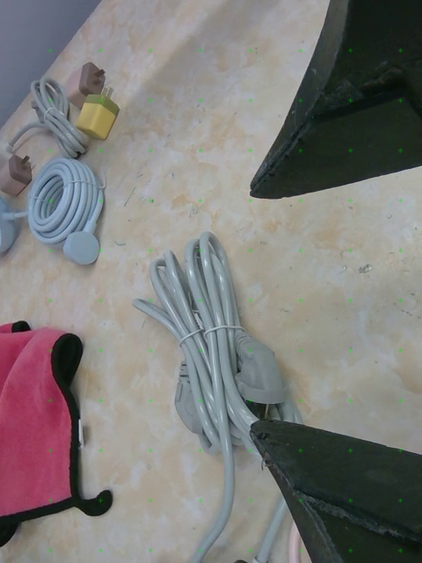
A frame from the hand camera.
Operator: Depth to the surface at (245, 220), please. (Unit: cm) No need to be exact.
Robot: 33
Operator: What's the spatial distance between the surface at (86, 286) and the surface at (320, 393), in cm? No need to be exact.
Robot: 29
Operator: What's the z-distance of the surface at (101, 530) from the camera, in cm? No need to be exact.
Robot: 32
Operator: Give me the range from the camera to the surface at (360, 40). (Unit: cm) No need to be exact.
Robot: 7
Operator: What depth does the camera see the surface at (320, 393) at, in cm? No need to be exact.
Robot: 25
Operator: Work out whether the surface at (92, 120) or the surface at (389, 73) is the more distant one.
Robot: surface at (92, 120)
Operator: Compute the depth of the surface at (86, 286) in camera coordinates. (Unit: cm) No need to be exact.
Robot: 43
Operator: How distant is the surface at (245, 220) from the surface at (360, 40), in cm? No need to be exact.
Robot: 27
